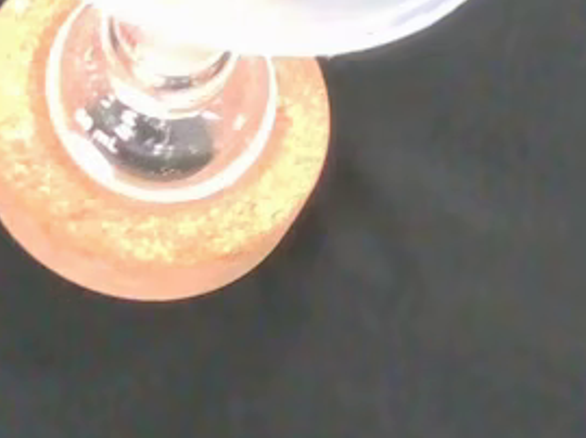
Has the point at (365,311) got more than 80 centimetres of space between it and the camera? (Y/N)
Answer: N
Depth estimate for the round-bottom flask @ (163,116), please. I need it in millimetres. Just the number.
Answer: 286
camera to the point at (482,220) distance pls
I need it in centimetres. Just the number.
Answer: 34.6
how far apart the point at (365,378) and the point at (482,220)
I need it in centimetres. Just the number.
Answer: 5.5
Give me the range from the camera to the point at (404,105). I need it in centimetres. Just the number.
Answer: 35.1
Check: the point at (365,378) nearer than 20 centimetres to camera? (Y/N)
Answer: N
